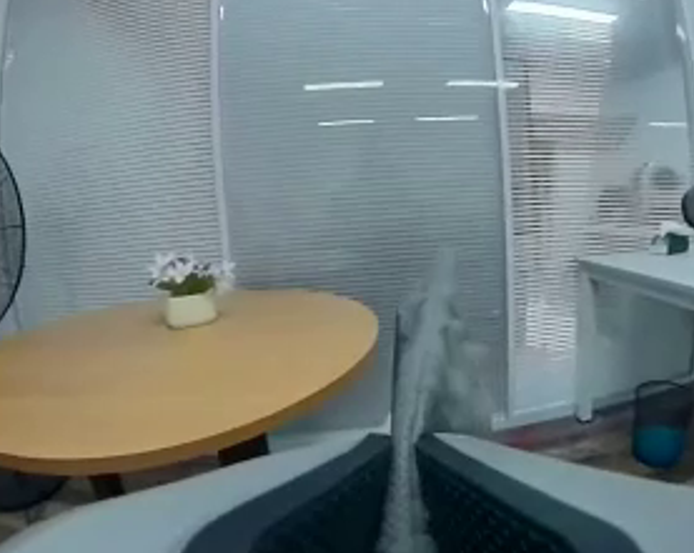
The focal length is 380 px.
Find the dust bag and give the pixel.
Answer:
(427, 336)

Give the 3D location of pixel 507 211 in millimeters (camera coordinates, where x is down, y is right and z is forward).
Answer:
(-253, 623, 1376)

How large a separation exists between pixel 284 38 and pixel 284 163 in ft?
1.586

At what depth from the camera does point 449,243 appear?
141.0cm

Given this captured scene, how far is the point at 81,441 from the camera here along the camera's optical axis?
1.412 ft

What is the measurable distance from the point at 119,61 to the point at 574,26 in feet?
6.246

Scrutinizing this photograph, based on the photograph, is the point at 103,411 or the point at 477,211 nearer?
the point at 103,411

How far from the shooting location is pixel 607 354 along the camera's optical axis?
147.2 cm

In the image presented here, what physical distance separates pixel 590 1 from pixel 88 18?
7.123 feet

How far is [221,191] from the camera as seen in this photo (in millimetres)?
1374

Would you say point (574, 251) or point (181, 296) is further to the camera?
point (574, 251)

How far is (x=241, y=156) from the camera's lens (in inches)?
53.31

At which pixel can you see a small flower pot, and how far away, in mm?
(189,291), 931 mm

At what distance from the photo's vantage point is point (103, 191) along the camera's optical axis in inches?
54.01

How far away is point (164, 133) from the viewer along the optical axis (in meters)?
1.335

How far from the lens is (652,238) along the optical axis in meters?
1.284

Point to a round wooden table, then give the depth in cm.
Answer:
[161,381], 61.5 cm

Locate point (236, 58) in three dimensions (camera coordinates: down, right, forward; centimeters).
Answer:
(-81.0, -43.3, 128.9)

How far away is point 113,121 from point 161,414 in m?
1.316
